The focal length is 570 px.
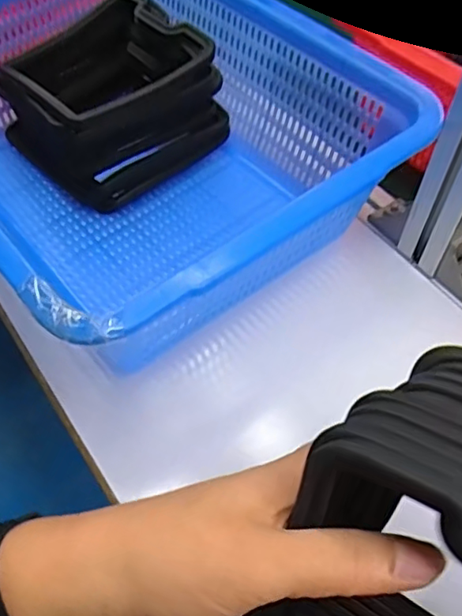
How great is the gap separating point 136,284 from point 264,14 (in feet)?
0.77

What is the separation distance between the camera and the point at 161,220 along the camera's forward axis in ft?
1.71

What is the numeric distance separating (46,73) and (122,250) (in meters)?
0.19

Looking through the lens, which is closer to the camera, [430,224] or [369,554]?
[369,554]

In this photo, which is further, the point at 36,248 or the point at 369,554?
the point at 36,248

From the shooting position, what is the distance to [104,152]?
0.50 meters

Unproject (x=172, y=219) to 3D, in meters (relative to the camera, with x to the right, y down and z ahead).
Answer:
(-0.053, -0.077, 0.523)

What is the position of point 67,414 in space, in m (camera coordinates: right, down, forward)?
(-0.120, 0.078, 0.406)

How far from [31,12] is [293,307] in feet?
1.22

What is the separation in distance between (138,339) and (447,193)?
9.61 inches

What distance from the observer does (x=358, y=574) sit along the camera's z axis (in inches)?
6.95

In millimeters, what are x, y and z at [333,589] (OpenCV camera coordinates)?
(33, 90, 176)

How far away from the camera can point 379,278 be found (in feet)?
1.61

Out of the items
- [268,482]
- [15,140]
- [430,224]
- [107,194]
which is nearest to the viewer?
[268,482]

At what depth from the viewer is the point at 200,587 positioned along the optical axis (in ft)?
0.57

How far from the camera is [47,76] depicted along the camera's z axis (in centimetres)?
54.7

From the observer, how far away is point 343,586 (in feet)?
0.58

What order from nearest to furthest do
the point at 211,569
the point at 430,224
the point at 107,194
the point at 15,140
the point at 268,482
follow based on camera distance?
1. the point at 211,569
2. the point at 268,482
3. the point at 430,224
4. the point at 107,194
5. the point at 15,140

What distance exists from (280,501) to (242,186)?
380 mm

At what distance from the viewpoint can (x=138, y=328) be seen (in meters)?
0.44

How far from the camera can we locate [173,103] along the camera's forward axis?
1.696ft

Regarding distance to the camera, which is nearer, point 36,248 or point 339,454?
point 339,454

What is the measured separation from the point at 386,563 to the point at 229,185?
1.363 ft
